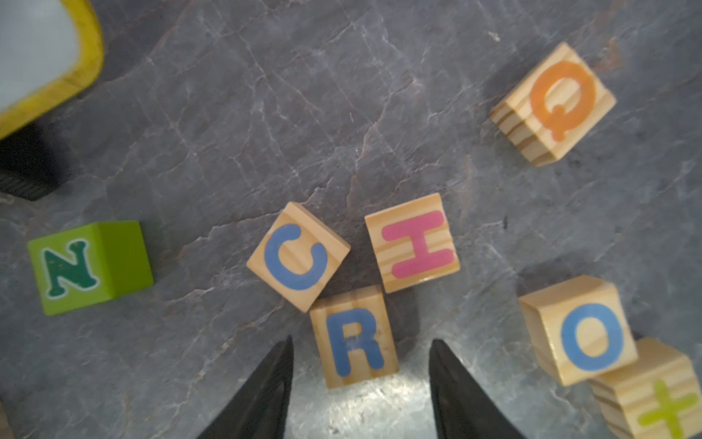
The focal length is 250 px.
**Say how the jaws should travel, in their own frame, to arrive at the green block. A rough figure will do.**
10 cm left, then 3 cm up, then 1 cm forward

